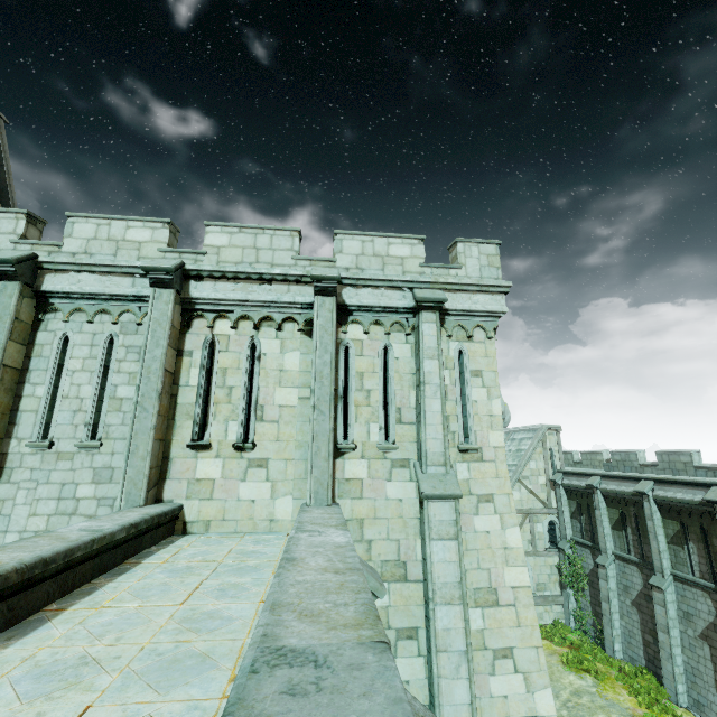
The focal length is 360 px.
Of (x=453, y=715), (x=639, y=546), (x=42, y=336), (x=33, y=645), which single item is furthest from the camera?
(x=639, y=546)

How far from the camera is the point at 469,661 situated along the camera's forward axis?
668 centimetres

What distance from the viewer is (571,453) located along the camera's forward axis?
30.6 metres

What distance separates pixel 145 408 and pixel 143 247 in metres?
3.99

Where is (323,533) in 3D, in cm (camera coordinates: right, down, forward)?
(-48, 238, 488)

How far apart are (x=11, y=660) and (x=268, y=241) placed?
26.8ft

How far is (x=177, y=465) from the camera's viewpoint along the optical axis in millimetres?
7734

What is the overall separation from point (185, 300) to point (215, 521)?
196 inches

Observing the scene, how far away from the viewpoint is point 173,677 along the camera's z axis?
271 cm

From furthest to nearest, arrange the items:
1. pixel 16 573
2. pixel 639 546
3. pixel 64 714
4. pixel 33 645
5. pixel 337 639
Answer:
pixel 639 546 > pixel 16 573 > pixel 33 645 > pixel 64 714 > pixel 337 639

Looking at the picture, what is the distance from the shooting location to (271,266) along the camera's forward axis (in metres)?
8.88

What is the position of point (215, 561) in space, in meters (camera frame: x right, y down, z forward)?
(-2.21, 3.14, 5.54)

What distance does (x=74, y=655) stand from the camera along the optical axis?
298 centimetres

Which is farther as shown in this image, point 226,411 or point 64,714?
point 226,411

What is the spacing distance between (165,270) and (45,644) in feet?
21.6

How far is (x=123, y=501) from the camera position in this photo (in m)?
6.95

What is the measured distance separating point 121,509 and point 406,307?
7388 mm

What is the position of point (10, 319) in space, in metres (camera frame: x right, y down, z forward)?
(-7.35, -0.82, 7.57)

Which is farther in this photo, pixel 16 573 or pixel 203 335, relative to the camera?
pixel 203 335

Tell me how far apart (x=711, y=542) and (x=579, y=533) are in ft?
29.7

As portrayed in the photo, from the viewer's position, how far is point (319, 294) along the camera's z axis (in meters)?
8.34

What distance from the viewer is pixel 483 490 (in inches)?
323

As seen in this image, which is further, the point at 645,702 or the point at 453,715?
the point at 645,702
